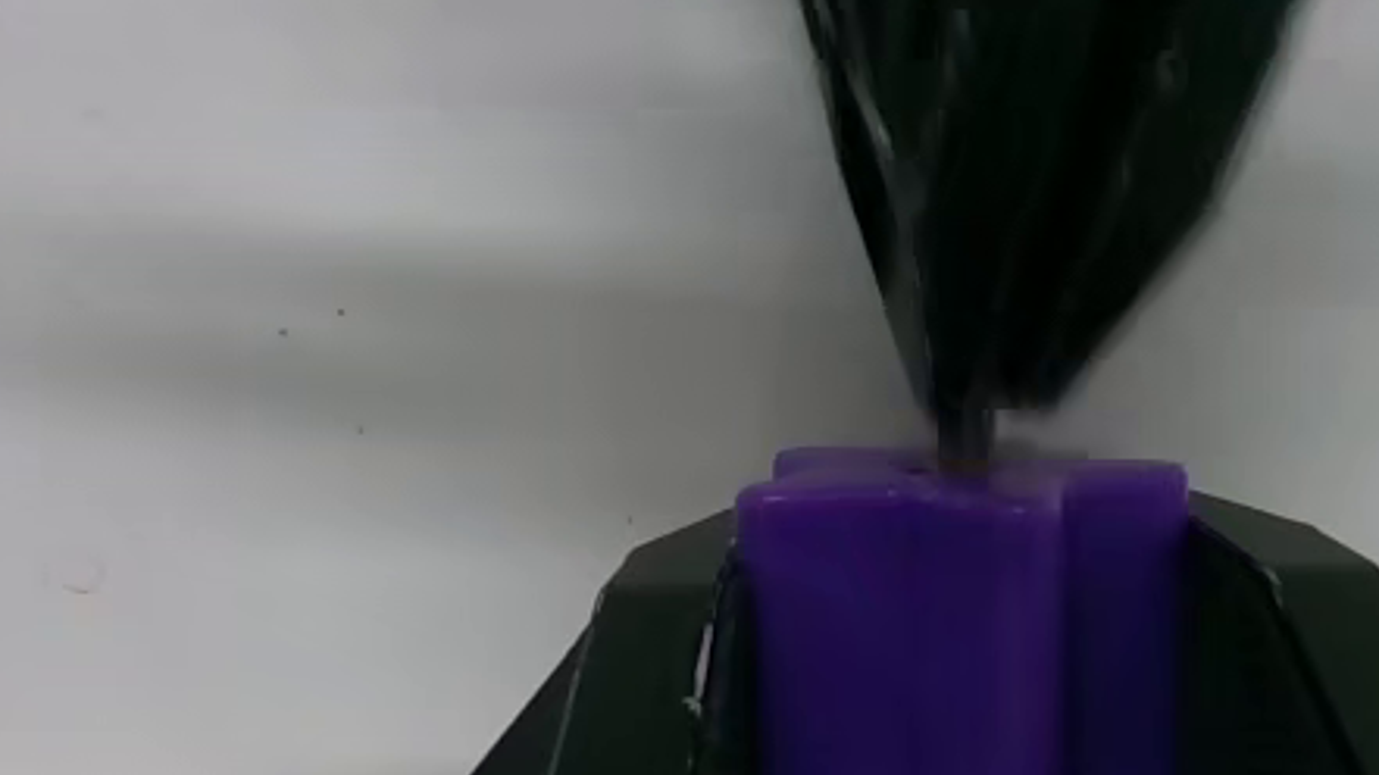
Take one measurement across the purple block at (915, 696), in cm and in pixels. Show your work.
Real span ≈ 2.9 cm
Endpoints: (760, 693), (1173, 701)
Apparent span = √((1173 − 760)² + (701 − 693)²) = 413 px
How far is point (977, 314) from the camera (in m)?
0.074
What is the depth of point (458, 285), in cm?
10.0
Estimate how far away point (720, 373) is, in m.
0.103
